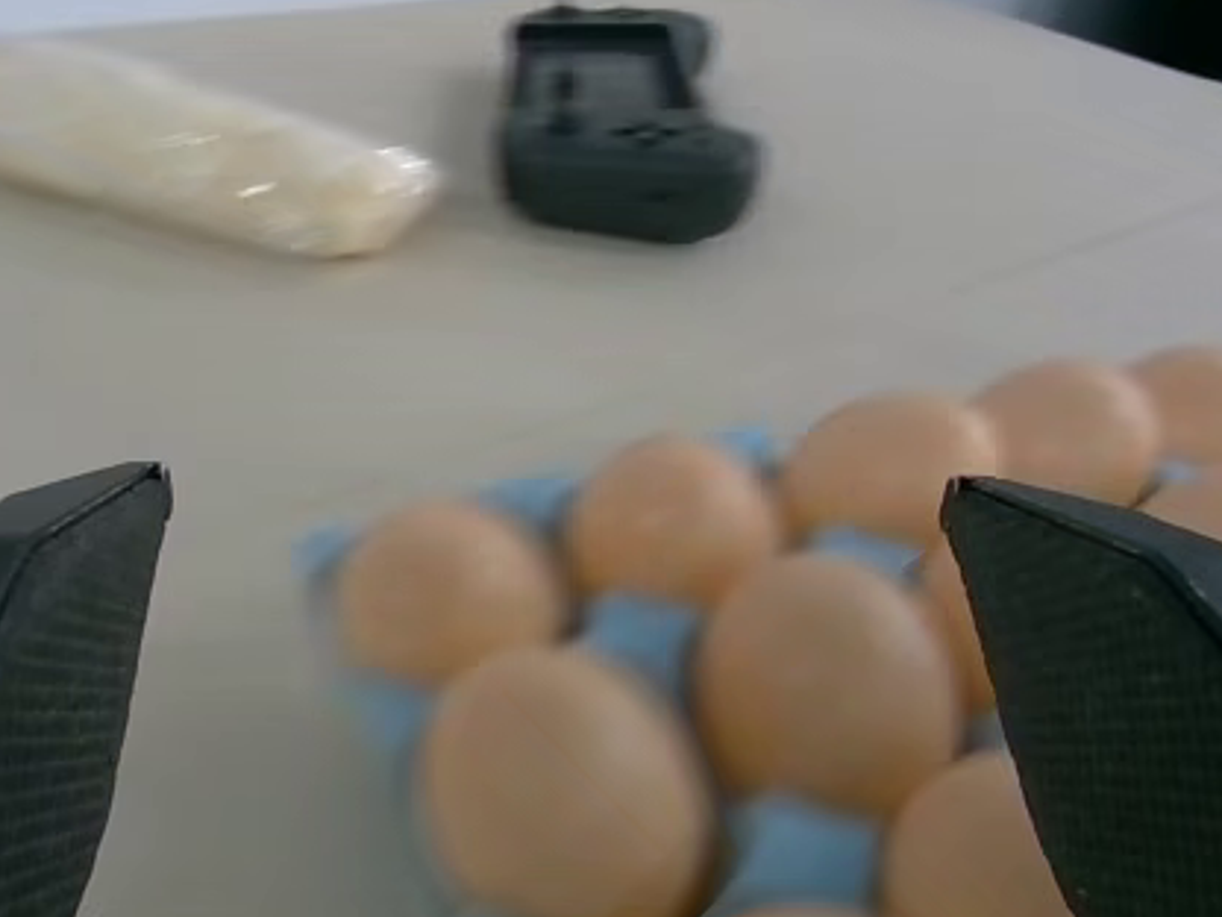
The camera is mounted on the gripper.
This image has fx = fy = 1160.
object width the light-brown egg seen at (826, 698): 4 centimetres
